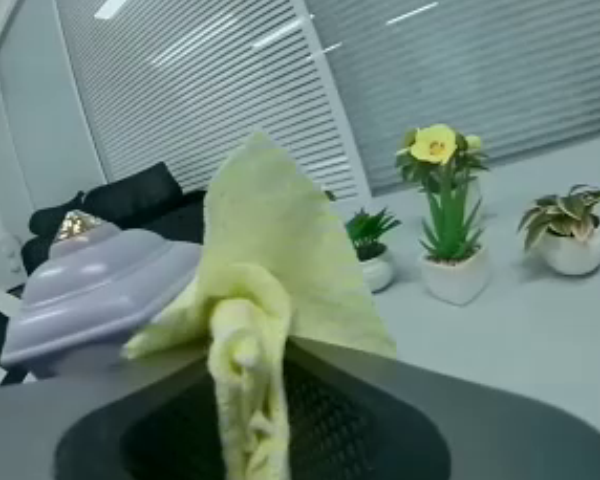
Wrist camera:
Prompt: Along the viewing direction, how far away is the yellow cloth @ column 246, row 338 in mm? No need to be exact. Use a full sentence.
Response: In camera coordinates, the yellow cloth @ column 246, row 338 has a depth of 100 mm.

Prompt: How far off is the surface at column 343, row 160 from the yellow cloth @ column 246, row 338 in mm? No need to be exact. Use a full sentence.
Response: The straight-line distance between the yellow cloth @ column 246, row 338 and the surface at column 343, row 160 is 760 mm.

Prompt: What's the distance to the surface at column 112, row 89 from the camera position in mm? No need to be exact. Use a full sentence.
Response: The distance between the camera and the surface at column 112, row 89 comes out to 1042 mm.

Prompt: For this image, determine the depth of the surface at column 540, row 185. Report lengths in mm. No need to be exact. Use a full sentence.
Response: The estimated depth of the surface at column 540, row 185 from the camera is 466 mm.

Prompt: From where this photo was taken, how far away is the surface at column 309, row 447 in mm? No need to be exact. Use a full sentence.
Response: The surface at column 309, row 447 appears at a camera distance of 97 mm.

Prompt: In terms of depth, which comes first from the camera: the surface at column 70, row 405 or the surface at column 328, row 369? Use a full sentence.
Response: When the surface at column 70, row 405 and the surface at column 328, row 369 are compared by distance to the camera, the closer is the surface at column 70, row 405.

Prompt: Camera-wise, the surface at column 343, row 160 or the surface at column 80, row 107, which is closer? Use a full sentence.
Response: When the surface at column 343, row 160 and the surface at column 80, row 107 are compared by distance to the camera, the closer is the surface at column 343, row 160.

